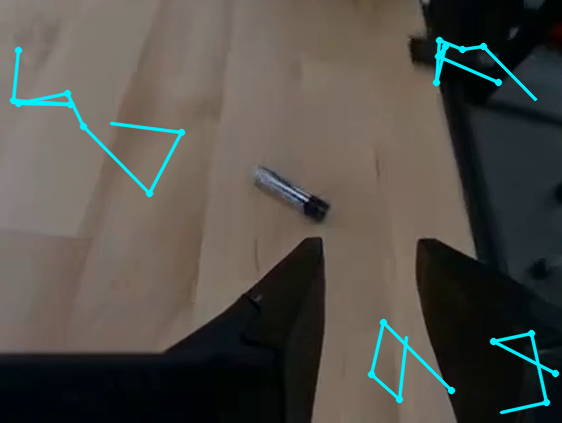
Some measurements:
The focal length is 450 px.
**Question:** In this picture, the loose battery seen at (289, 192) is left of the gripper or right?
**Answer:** Should be left.

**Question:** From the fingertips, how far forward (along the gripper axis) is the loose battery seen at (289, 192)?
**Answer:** 116 mm.

